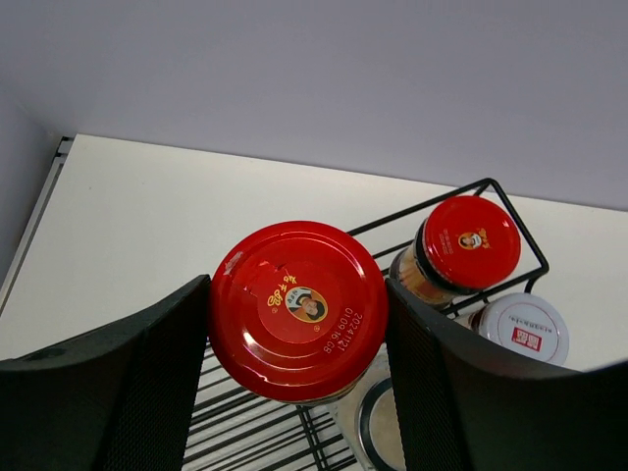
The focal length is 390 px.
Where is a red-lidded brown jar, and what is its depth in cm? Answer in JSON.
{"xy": [465, 250], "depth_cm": 25.5}
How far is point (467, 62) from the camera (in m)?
0.362
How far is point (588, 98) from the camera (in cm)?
38.1
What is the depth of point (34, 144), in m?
0.586
